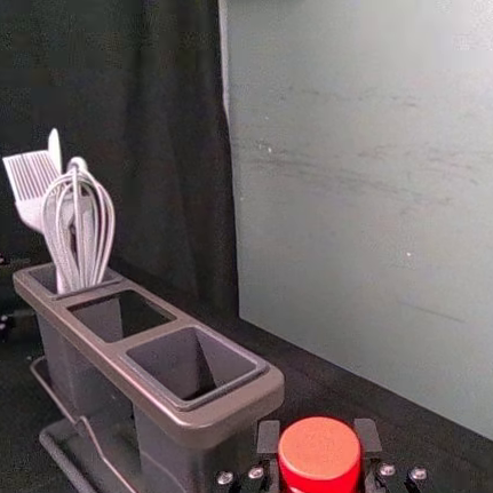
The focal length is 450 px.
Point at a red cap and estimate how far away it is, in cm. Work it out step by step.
Position in the image: (318, 452)
Endpoints: (280, 470), (359, 470)
Span in the image = 359 − 280 = 79 px
True span ≈ 2.3 cm
Distance from the camera = focal length × true span / span in the image = 450 × 2.3 / 79 = 13.1 cm
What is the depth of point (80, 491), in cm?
33.2
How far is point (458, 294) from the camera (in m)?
0.717
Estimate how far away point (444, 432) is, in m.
0.418
